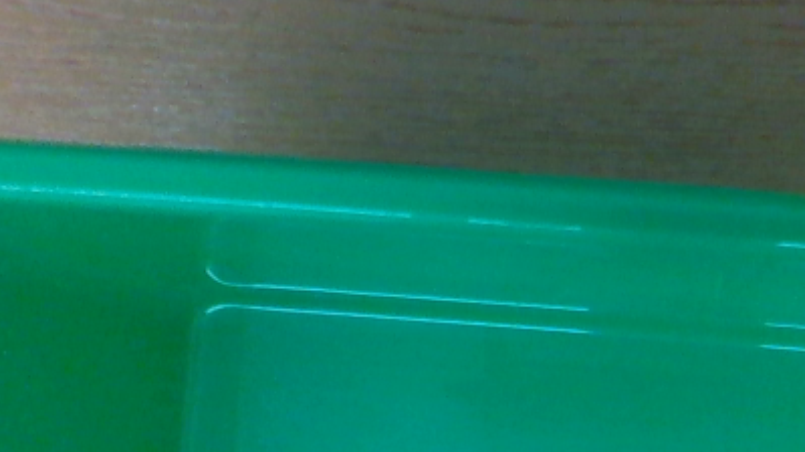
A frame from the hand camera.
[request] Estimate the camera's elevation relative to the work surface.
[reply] 0.369 m
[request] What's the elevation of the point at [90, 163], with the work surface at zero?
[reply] 0.130 m
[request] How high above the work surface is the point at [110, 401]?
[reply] 0.045 m
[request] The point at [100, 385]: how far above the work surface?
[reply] 0.051 m
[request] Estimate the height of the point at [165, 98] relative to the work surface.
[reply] 0.000 m
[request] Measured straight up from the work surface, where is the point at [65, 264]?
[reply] 0.081 m
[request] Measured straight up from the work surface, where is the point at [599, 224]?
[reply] 0.129 m
